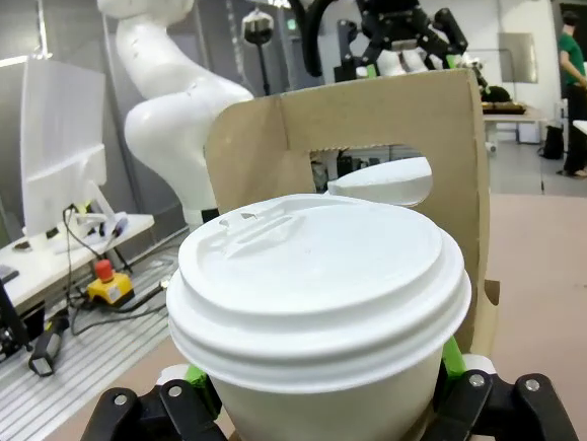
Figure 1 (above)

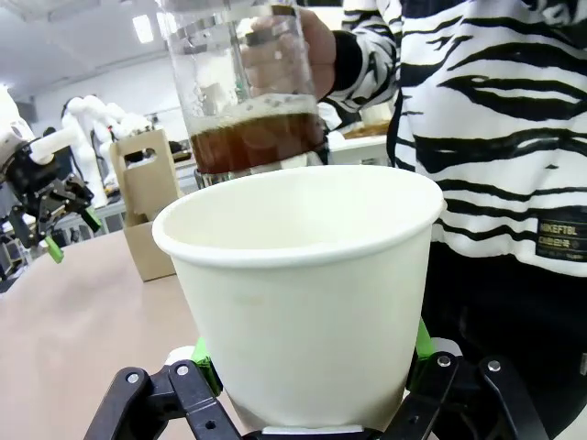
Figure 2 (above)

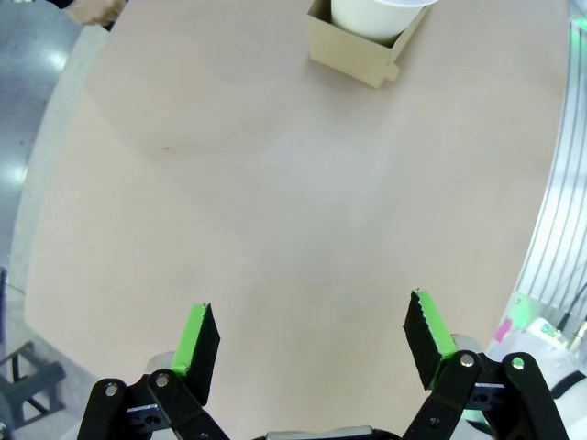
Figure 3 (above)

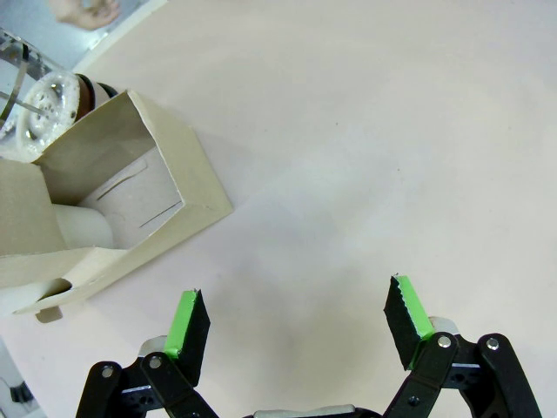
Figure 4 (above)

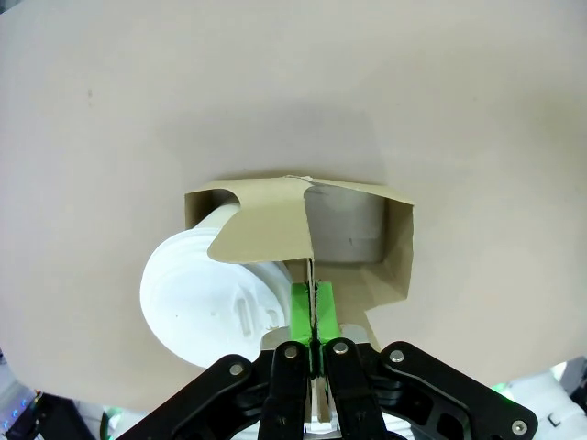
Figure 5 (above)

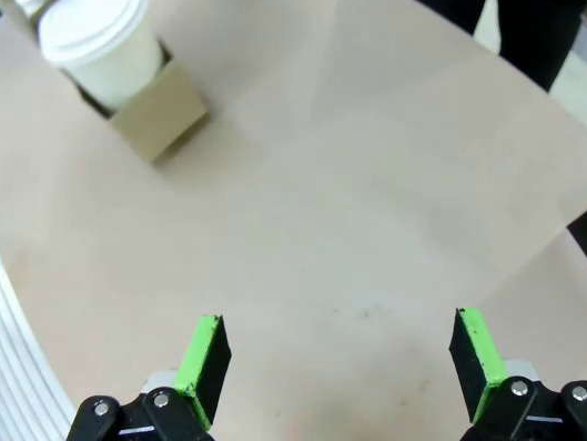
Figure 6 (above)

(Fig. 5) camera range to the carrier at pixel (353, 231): 0.34 m
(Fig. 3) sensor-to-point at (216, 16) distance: 0.35 m
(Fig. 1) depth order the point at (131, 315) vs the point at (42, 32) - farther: The point at (42, 32)
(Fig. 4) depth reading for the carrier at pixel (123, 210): 0.26 m
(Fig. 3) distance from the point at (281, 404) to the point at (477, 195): 0.33 m
